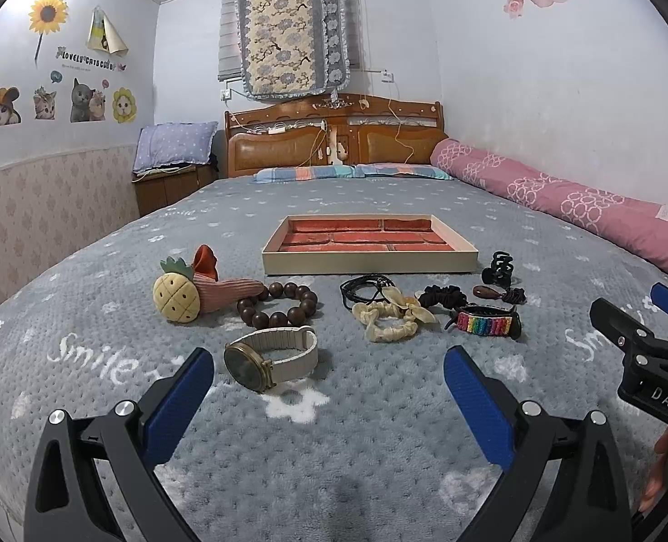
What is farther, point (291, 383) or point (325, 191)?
point (325, 191)

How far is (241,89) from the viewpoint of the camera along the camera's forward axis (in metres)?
1.876

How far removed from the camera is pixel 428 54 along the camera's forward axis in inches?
71.34

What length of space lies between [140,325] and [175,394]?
266 mm

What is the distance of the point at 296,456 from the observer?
0.492 ft

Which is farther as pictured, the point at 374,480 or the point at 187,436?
the point at 187,436

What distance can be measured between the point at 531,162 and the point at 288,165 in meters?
1.637

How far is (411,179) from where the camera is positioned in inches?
64.00

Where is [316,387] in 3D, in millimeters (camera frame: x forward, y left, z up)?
(208, 13, -92)

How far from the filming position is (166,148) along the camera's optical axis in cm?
169.0

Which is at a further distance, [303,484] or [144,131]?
[144,131]

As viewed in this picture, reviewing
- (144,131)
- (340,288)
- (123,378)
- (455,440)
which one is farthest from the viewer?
(144,131)

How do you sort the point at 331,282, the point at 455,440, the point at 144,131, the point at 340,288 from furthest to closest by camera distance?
the point at 144,131 > the point at 331,282 > the point at 340,288 > the point at 455,440

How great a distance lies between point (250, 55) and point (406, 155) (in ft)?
4.915

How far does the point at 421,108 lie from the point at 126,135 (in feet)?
7.828

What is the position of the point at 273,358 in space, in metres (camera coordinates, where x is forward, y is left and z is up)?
(0.234, 0.053, -0.077)

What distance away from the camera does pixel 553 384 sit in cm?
17.6

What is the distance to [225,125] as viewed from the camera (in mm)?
1940

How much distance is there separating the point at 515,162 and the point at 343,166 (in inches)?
41.14

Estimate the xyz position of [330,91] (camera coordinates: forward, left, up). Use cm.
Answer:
(182.8, 2.2, 136.3)

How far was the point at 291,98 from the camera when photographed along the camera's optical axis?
191.9 centimetres

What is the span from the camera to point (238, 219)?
0.754 metres

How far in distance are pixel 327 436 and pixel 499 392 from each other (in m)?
0.129
